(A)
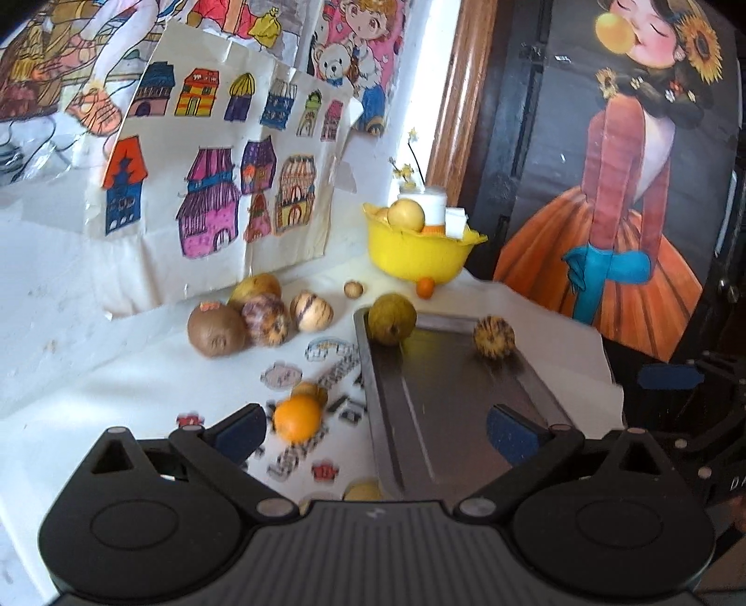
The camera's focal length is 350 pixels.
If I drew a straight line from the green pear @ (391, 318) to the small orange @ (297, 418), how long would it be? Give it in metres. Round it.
It comes to 0.16 metres.
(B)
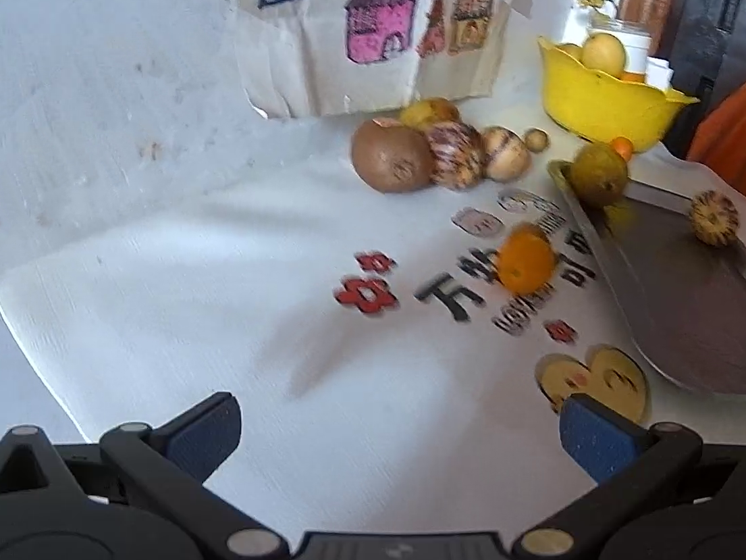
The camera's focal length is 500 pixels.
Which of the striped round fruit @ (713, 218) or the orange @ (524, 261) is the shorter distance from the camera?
The orange is the nearer one.
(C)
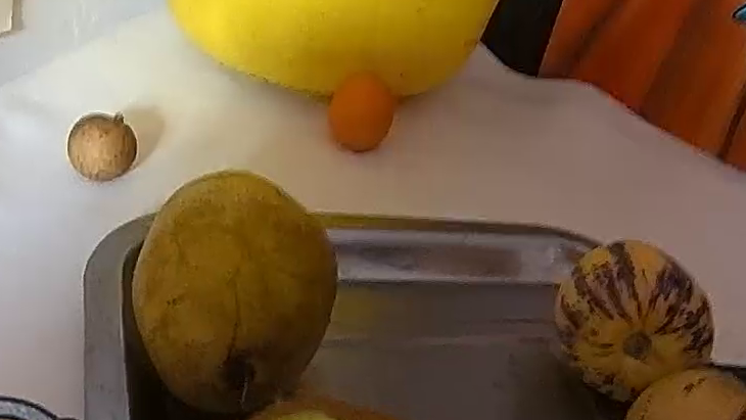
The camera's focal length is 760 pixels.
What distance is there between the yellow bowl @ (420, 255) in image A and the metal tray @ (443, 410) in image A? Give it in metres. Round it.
Roughly 0.28 metres in a straight line.
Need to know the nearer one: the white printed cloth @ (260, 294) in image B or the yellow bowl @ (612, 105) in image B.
The white printed cloth is nearer the lens.
